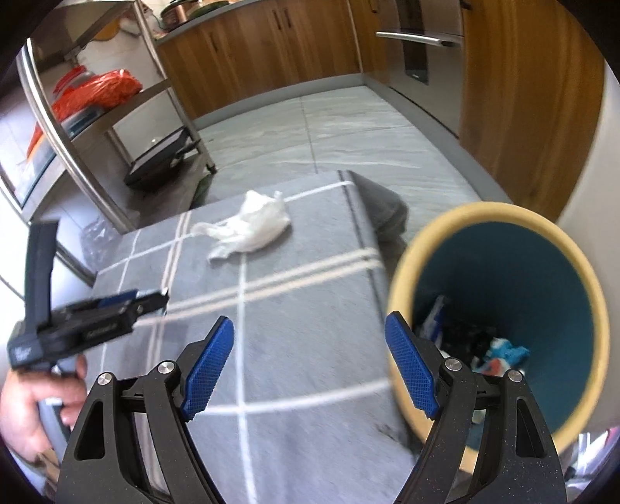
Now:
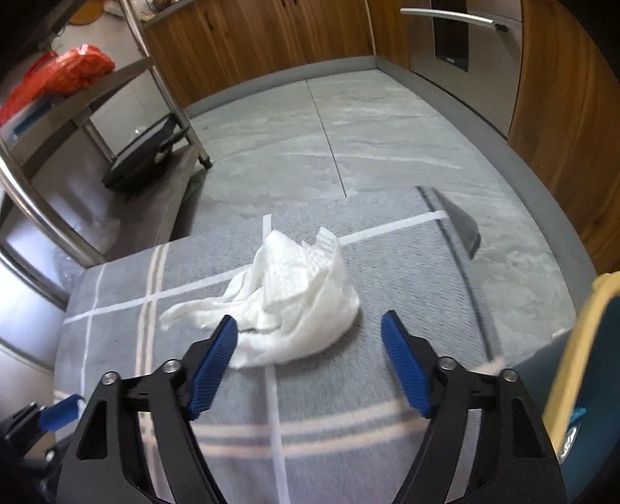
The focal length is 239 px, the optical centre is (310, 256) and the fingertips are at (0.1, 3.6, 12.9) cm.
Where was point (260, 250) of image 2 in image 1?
[245, 202]
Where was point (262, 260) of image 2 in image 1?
[245, 204]
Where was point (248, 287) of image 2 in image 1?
[237, 219]
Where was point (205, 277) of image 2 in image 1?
[214, 223]
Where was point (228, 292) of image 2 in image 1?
[226, 225]
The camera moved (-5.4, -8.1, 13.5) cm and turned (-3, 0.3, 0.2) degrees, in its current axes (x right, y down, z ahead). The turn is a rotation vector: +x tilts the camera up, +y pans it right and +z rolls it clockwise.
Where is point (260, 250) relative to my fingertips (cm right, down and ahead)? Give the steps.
Match in image 1: (245, 202)
Lens distortion: too large to triangulate
Depth by eye ≈ 14.1 cm
Right of the camera = (x - centre x) * depth / focal length = (260 - 310) * 14.1 / 239 = -2.9 cm
Down from the camera = (y - centre y) * depth / focal length = (250 - 256) * 14.1 / 239 = -0.4 cm
Offset = (right, down, depth) - fingertips = (-2.9, -0.4, 14.1) - (0.1, 3.6, 12.9) = (-3.0, -4.0, 1.2) cm
Between the fingers? no
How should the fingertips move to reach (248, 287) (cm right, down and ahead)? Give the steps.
Match in image 1: (237, 219)
Lens distortion: small
Corrected for the turn = (237, 219) rotated by (3, -0.3, -0.2) degrees = (235, 206)
Disparity in y = 206 - 287 = -81 px
Pixels from centre = 206 - 256 = -50 px
Depth = (focal length * move down - pixels from centre * move ahead) / disparity = (239 * (-8.1) - (-50) * 13.5) / (-81) = (-1935.9 - (-675)) / (-81) = -1260.9 / (-81) = 15.6 cm
Right of the camera ≈ -4.2 cm
Down from the camera ≈ 2.1 cm
Offset = (right, down, depth) - fingertips = (-4.2, 2.1, 15.6) - (0.1, 3.6, 12.9) = (-4.3, -1.5, 2.7) cm
Between the fingers? no
